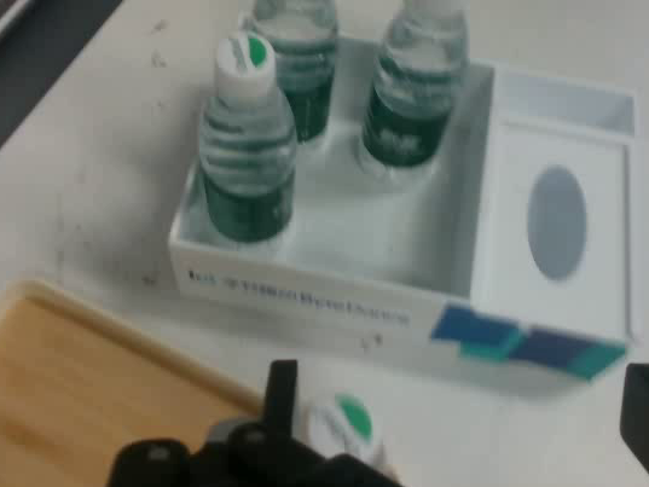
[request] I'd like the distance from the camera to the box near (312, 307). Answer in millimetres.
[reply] ~492 millimetres
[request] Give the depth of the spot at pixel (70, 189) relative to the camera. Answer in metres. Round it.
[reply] ~0.55 metres
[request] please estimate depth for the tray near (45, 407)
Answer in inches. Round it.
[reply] ~19 inches
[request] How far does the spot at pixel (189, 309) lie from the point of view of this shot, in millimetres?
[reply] ~512 millimetres
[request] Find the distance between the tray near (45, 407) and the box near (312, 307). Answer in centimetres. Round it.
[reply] ~18 centimetres
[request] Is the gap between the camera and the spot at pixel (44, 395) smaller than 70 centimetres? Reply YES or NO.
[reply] YES
